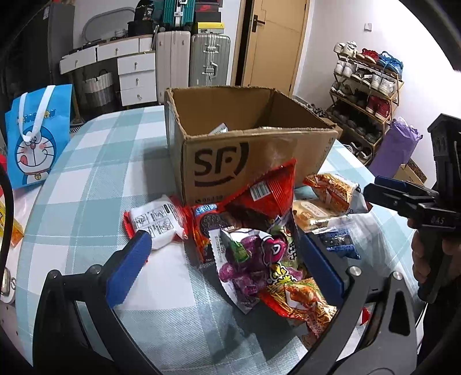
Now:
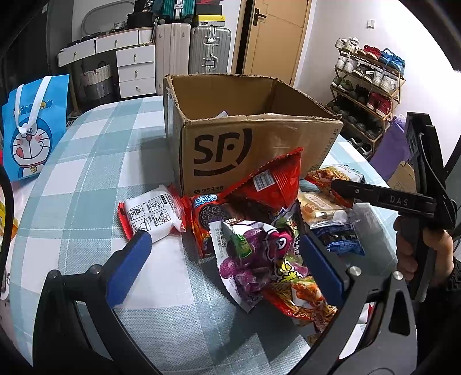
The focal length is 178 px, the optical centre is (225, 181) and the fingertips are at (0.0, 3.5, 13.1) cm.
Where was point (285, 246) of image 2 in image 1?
[280, 251]
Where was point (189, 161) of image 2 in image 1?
[190, 173]
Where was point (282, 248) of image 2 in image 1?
[276, 253]
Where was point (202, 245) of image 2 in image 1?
[203, 251]
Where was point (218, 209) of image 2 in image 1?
[218, 217]
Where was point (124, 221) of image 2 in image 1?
[129, 229]
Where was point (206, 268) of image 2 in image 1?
[206, 272]
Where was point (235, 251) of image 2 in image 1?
[233, 256]
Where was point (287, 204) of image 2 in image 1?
[282, 212]
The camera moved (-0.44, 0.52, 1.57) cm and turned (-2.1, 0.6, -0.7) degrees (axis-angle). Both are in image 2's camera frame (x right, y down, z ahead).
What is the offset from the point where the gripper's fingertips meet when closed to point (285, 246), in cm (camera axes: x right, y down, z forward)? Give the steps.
Same point in image 1: (280, 251)
Lens distortion: small
With the camera's turn undone = (280, 251) rotated by (2.1, -0.6, 0.7) degrees = (276, 244)
Shift in x = 276 − 285 = -9 px, too small to triangulate
Estimated depth ≈ 16.3 cm
Right of the camera ≈ 6.1 cm
Down from the camera ≈ 6.4 cm
Offset = (right, down, depth) − fingertips = (6.1, 6.4, 16.3) − (0.0, 3.5, 13.1) = (6.1, 2.9, 3.2) cm
Between the fingers? no
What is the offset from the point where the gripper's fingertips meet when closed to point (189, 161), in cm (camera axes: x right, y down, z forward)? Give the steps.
Same point in image 1: (190, 173)
Lens distortion: small
With the camera's turn undone = (190, 173) rotated by (2.1, -0.6, 0.7) degrees = (188, 166)
Shift in y = 166 − 161 = 5 px, too small to triangulate
Estimated depth ≈ 21.3 cm
Right of the camera = (x − centre x) × depth ÷ focal length = (189 − 225) × 21.3 ÷ 178 = -4.3 cm
Down from the camera = (y − centre y) × depth ÷ focal length = (161 − 181) × 21.3 ÷ 178 = -2.4 cm
Offset = (right, down, depth) − fingertips = (-4.3, -2.4, 21.3) − (0.0, 3.5, 13.1) = (-4.3, -5.9, 8.2) cm
Between the fingers? no
